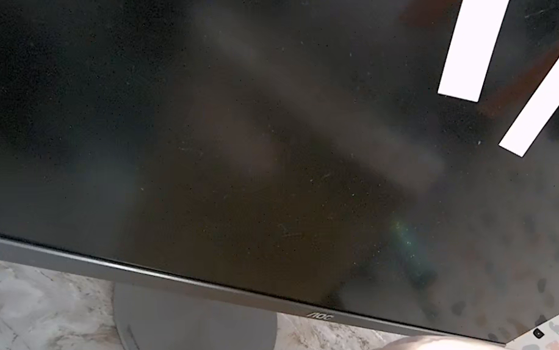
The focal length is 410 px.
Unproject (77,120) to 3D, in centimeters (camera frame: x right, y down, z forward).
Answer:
(-7.6, -1.7, 17.2)

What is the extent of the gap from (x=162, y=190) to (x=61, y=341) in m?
0.253

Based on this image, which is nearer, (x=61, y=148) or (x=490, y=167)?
(x=61, y=148)

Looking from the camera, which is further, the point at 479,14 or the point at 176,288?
the point at 176,288

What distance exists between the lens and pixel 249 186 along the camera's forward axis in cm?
20.8

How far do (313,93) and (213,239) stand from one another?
9.6cm

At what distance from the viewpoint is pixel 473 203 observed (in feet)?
0.811

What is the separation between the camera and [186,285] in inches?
9.82

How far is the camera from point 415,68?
0.179 metres

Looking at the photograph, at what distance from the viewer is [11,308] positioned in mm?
361

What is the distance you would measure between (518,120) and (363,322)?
0.645 ft

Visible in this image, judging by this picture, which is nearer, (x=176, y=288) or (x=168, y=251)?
(x=168, y=251)

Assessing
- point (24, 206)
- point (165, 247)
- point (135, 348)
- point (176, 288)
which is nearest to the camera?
point (24, 206)

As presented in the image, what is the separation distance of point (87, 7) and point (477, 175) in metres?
0.199

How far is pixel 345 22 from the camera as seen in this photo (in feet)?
0.529

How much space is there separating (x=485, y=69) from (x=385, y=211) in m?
0.090

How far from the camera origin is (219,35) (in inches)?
6.23

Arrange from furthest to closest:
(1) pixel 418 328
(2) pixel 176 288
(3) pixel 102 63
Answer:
(1) pixel 418 328
(2) pixel 176 288
(3) pixel 102 63

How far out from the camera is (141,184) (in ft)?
0.644

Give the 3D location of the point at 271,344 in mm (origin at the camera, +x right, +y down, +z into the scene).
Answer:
(-9, 195, 479)

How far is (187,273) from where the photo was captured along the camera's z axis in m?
0.244

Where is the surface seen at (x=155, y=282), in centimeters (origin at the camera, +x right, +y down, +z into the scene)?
(-7.2, 6.0, 24.2)

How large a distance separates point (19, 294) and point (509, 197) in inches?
15.74
